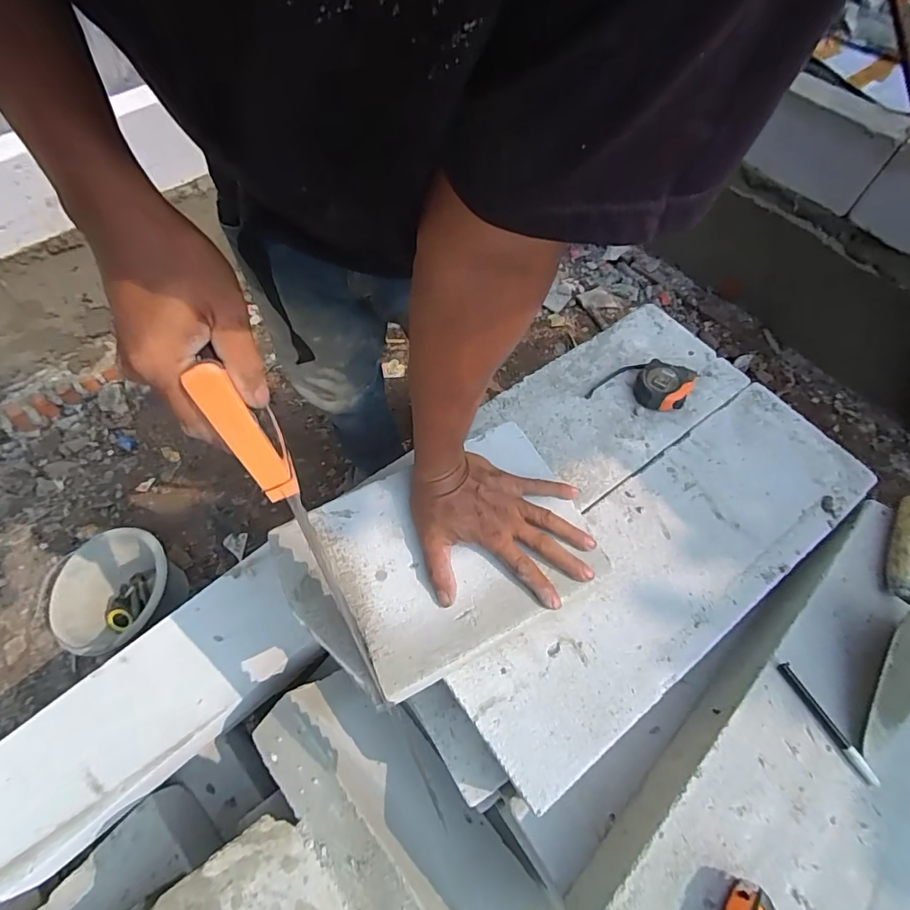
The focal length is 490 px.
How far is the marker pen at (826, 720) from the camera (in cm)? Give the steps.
Edge pixels: (779, 664), (877, 786)
Real size parallel to the image plane: about 16.2 cm
Size in the image = sqrt((877 - 779)^2 + (786 - 664)^2) = 156 px
Depth = focal length * real size / size in the image = 490 * 16.2 / 156 = 50.9 cm
